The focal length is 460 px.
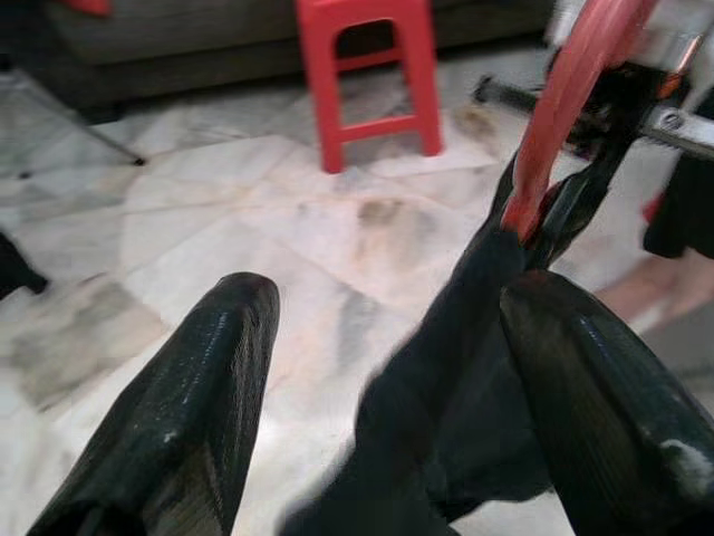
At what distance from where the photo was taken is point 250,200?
1.208m

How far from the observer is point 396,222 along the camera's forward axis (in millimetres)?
1117

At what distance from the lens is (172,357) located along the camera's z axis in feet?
0.210

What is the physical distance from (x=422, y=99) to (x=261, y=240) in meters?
0.535

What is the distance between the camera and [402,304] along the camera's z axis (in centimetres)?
99.4

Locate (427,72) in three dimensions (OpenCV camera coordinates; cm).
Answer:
(16.2, -46.7, 107.8)

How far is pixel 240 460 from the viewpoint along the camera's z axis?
0.072 meters

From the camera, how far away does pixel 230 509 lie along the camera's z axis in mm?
69

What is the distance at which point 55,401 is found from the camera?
37.55 inches

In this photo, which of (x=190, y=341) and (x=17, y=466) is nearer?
(x=190, y=341)

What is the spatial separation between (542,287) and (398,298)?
0.917 meters

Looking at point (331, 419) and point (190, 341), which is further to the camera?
point (331, 419)

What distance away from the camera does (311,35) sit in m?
0.976

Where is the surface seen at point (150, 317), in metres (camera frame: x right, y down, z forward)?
(-0.487, 0.119, 1.037)

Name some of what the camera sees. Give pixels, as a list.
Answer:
- black cloth (445, 380)

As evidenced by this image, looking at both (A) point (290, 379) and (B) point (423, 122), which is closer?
(A) point (290, 379)

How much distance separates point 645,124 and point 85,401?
1.089 metres

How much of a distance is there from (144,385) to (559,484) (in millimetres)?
69
